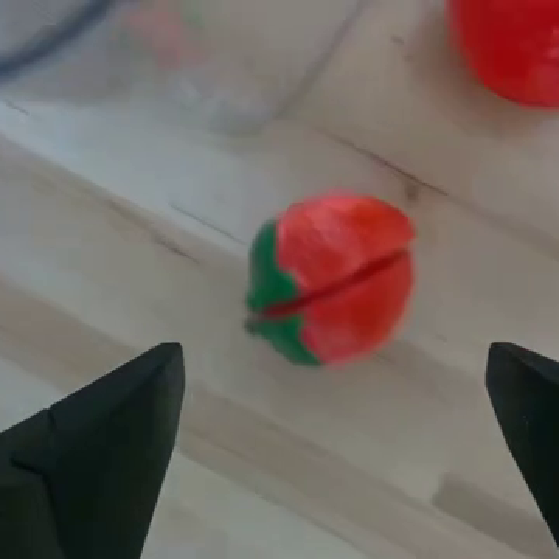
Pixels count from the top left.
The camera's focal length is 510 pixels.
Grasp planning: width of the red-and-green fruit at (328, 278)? 43 mm
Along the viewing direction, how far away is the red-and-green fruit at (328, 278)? 116 mm
